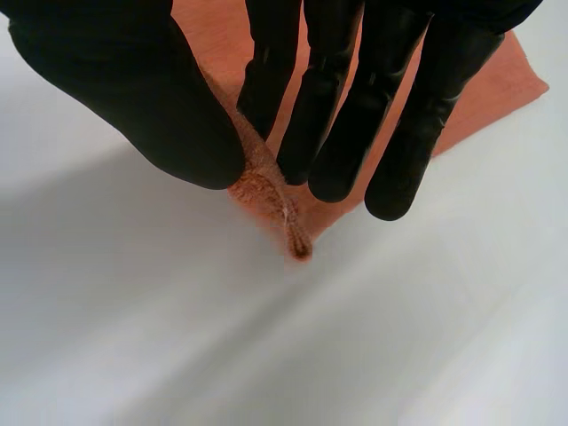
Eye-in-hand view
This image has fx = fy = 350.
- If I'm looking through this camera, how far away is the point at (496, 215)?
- 28.1 cm.
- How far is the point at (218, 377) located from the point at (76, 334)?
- 8.2 cm.
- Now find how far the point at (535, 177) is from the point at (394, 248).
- 17.3 cm.
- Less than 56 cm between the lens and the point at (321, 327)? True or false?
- True.
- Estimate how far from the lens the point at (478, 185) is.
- 27.8 cm.
